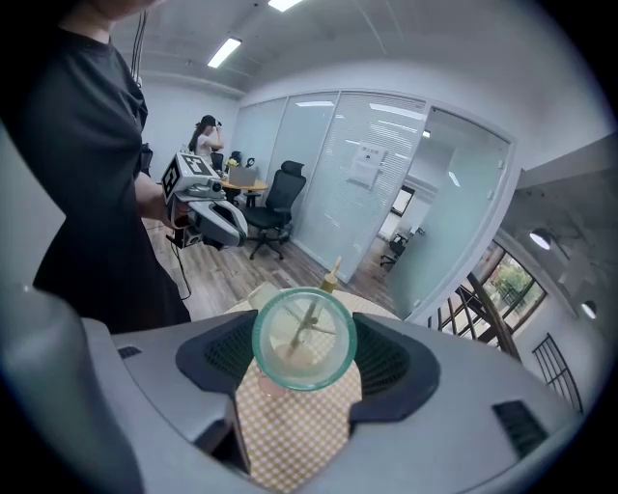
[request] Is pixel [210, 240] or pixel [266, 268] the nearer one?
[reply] pixel [210, 240]
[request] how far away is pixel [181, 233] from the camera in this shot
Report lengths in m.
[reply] 0.22
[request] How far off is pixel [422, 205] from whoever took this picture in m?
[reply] 3.42
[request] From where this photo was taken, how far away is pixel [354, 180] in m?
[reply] 1.60
